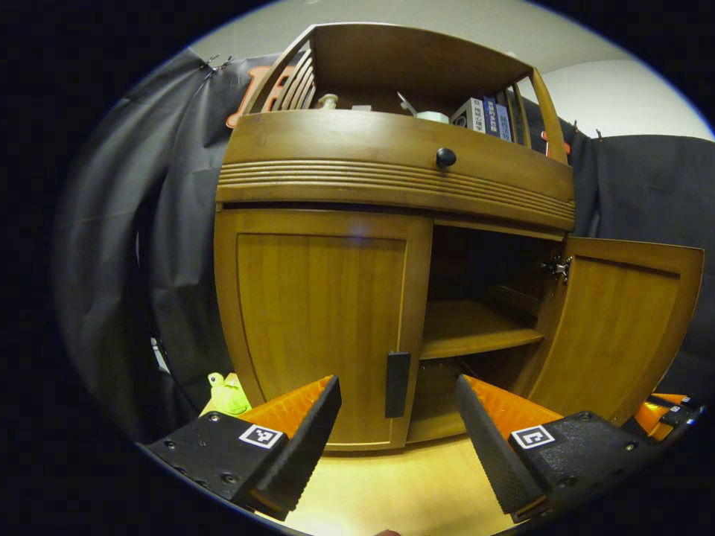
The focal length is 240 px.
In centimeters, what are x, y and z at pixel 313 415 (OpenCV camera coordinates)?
(-2.6, 8.2, 9.7)

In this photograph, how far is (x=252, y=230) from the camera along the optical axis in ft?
0.810

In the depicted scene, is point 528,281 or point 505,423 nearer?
point 505,423

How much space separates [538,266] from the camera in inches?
13.18

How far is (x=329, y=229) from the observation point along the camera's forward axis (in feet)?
0.838

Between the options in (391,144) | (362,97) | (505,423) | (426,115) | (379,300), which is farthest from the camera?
(362,97)

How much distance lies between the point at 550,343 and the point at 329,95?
74.4cm

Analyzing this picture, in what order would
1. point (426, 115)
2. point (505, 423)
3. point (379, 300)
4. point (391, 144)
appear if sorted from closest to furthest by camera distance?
point (505, 423) → point (391, 144) → point (379, 300) → point (426, 115)

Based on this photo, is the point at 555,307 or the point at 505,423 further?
the point at 555,307

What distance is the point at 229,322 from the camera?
10.48 inches

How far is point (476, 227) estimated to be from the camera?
10.55 inches

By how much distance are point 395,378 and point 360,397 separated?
0.237ft

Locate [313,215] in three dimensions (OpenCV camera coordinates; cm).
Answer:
(-4.8, -6.4, 25.0)

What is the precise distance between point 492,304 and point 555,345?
0.706 ft

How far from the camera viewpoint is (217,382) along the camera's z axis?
0.398m

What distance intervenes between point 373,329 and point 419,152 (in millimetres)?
250

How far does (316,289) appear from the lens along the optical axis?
272 mm

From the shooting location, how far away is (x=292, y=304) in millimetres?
273

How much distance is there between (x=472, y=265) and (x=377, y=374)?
427 millimetres

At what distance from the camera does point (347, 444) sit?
34.0 centimetres

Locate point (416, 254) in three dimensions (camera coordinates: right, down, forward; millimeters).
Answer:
(68, -18, 270)

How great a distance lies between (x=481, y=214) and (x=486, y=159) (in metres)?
0.086

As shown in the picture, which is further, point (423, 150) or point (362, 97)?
point (362, 97)
